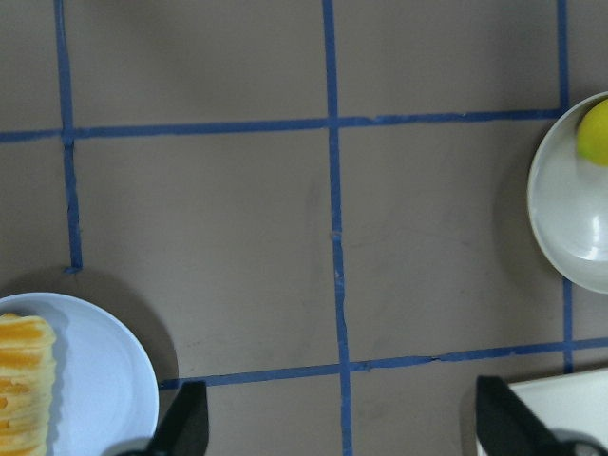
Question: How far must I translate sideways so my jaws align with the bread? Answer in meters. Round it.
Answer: 0.25 m left

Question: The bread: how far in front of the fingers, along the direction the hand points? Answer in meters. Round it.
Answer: 0.21 m

